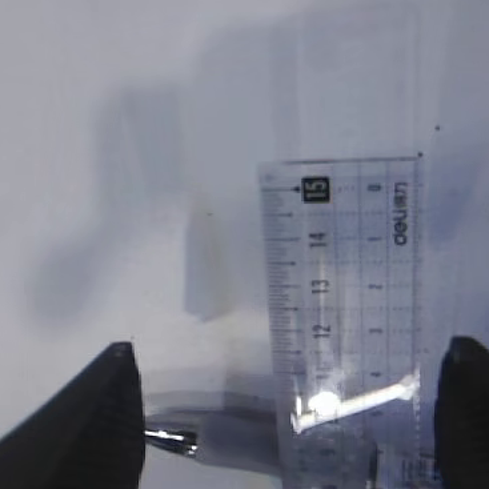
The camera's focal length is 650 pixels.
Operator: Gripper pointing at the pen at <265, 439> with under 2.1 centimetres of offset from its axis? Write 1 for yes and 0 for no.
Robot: 0
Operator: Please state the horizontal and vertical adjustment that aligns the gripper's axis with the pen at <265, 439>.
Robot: left 0.4 centimetres; down 3.3 centimetres
